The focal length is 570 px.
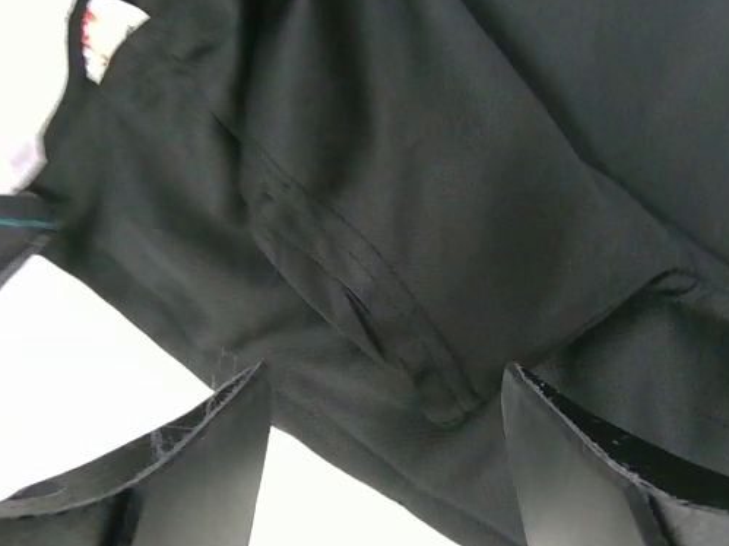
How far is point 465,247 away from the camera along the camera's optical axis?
0.536 ft

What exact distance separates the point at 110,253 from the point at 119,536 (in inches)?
6.90

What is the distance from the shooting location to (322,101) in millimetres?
174

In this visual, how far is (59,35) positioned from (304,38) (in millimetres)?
103

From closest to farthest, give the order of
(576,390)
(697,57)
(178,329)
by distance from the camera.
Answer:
1. (697,57)
2. (576,390)
3. (178,329)

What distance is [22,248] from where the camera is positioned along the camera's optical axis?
7.63 inches

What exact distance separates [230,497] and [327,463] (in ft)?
0.31

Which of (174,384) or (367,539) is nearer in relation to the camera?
(367,539)

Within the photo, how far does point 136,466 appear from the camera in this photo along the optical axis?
3.34 inches

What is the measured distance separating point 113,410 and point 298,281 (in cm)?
11.5

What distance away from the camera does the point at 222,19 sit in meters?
0.18

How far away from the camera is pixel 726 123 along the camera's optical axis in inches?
5.17

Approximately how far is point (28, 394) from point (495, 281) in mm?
224

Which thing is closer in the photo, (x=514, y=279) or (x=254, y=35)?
(x=514, y=279)

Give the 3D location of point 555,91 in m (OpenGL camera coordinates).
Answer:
(0.049, 0.047, -0.146)

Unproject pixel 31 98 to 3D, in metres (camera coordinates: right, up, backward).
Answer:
(-0.127, 0.067, -0.226)

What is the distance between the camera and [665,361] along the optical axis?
0.15m

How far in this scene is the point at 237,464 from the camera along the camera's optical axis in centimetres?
11.3

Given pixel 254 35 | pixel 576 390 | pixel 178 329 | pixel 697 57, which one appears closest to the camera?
pixel 697 57

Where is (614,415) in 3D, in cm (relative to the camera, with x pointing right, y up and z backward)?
(7.0, -4.0, -15.4)

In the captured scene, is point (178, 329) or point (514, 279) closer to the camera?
point (514, 279)

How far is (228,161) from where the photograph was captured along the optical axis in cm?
19.2

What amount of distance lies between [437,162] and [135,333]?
0.14 m
